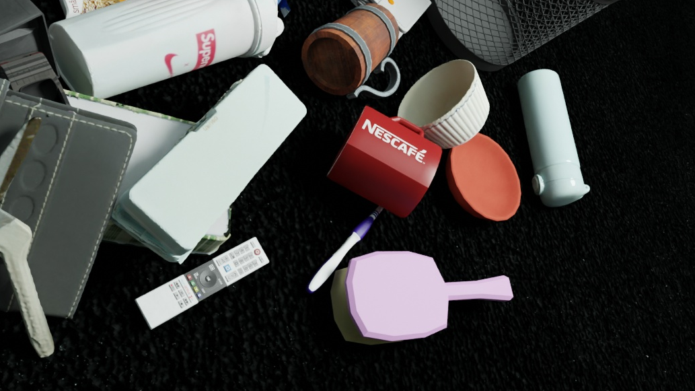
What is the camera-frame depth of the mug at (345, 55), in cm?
74.2
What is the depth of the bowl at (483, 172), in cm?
80.3
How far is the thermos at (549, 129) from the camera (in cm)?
91.5
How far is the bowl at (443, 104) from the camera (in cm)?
77.4
